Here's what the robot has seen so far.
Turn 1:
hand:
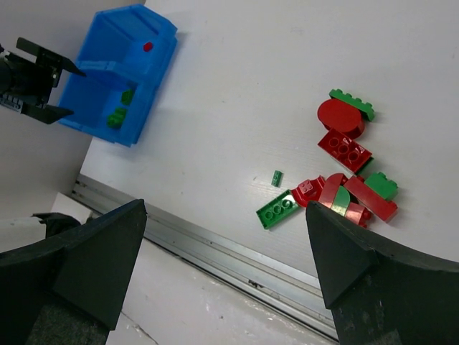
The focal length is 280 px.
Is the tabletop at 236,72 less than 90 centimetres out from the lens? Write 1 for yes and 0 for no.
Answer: 1
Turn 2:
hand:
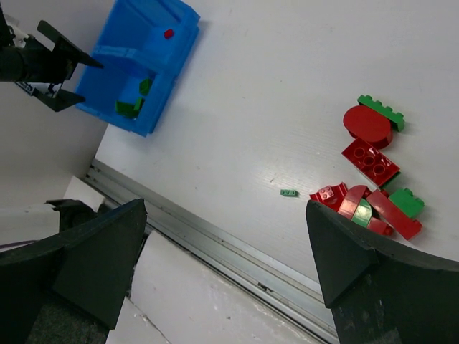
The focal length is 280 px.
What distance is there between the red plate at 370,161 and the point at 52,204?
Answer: 54.1 centimetres
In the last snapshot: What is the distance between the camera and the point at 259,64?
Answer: 53.3 centimetres
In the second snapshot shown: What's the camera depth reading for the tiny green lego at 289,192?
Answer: 42.8 centimetres
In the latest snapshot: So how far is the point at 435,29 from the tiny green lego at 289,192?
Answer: 29.6 centimetres
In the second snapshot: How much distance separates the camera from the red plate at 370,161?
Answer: 34.4 centimetres
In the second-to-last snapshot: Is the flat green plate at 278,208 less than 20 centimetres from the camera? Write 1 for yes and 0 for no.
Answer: 0
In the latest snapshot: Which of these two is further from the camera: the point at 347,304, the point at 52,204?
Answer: The point at 52,204
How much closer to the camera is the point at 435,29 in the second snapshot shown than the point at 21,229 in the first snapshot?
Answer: 9.2 centimetres
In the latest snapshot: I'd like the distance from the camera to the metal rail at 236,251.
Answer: 46.4 centimetres
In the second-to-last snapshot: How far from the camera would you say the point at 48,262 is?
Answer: 7.3 centimetres
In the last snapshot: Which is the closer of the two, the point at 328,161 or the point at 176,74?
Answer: The point at 328,161
